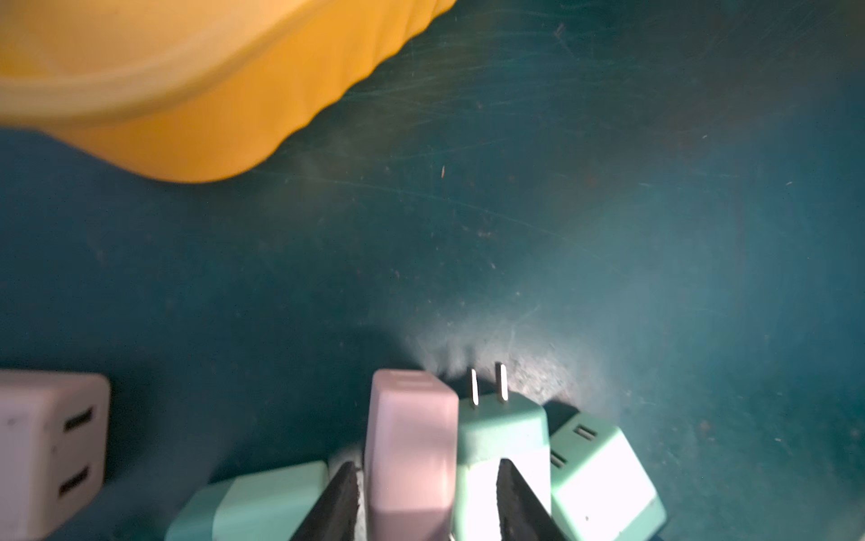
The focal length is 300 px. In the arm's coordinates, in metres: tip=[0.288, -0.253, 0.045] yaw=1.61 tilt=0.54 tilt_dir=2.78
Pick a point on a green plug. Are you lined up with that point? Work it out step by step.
Green plug: pixel (503, 426)
Where the gripper would land: (428, 458)
Offset right in the image ~ 0.028 m
Offset up in the image ~ 0.005 m
Image right, in the arm's axes = (cos(yaw), sin(yaw)) = (cos(1.61), sin(1.61)) = (-0.039, 0.999)
Image up, in the arm's axes = (-sin(yaw), cos(yaw)) = (-0.999, -0.039)
Move = offset right * image right + offset up * image up = 0.028 * (-0.039, 0.999) + 0.005 * (-0.999, -0.039) = (-0.006, 0.028) m
Target = tip + move = (0.288, -0.253) + (-0.006, 0.028) = (0.282, -0.225) m
Length of the move = sqrt((-0.006)**2 + 0.028**2) = 0.029 m
Lined up (within 0.02 m)? 0.029 >= 0.02, so no
